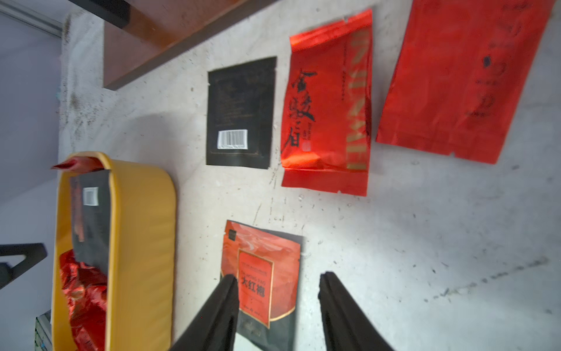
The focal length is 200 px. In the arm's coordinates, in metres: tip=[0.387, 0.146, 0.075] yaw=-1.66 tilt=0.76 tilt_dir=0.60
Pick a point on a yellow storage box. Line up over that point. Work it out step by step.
Yellow storage box: pixel (143, 192)
Going straight down, the gripper lands at: (317, 253)
Gap right in the image ≈ -0.156 m
Gap up in the image ≈ 0.040 m
Image right, in the arm's axes = (cos(yaw), sin(yaw)) = (cos(-1.66), sin(-1.66)) = (-0.089, -0.996)
Image up, in the arm's axes = (-sin(yaw), cos(yaw)) = (0.996, -0.089)
Move = gap right · image right + gap up · image up = -0.156 · (-0.089, -0.996) + 0.040 · (0.996, -0.089) = (0.054, 0.152) m
Goal = tip + move = (0.387, 0.146) + (0.054, 0.152) = (0.441, 0.298) m
Distance to move = √(0.054² + 0.152²) = 0.161 m
Lined up already (within 0.02 m)? 0.161 ≥ 0.02, so no
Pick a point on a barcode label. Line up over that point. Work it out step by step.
Barcode label: pixel (232, 139)
Going straight down, the gripper lands at: (317, 253)
Gap right in the image ≈ -0.077 m
Gap up in the image ≈ 0.085 m
Image right, in the arm's axes = (cos(yaw), sin(yaw)) = (cos(-1.66), sin(-1.66)) = (-0.089, -0.996)
Image up, in the arm's axes = (-sin(yaw), cos(yaw)) = (0.996, -0.089)
Move = gap right · image right + gap up · image up = -0.077 · (-0.089, -0.996) + 0.085 · (0.996, -0.089) = (0.092, 0.069) m
Goal = tip + move = (0.387, 0.146) + (0.092, 0.069) = (0.479, 0.215) m
Distance to move = √(0.092² + 0.069²) = 0.115 m
Lined up already (within 0.02 m)? 0.115 ≥ 0.02, so no
